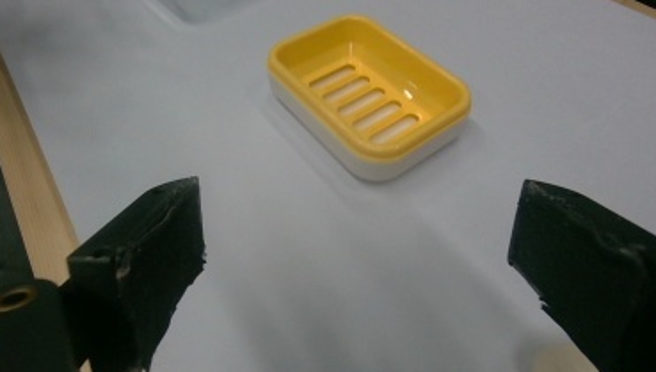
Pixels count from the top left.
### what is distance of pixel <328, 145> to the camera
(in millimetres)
roughly 255 mm

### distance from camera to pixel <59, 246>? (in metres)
roughly 0.236 m

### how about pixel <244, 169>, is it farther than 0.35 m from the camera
no

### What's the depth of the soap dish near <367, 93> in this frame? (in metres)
roughly 0.287 m

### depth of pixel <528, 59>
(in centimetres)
roughly 33.1 cm

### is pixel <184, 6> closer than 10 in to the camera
no

